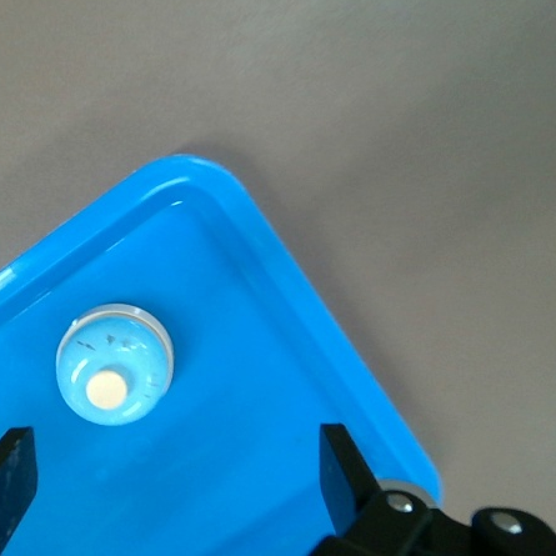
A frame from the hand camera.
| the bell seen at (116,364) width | 0.06 m |
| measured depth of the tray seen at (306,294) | 0.25 m |
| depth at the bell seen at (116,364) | 0.24 m |
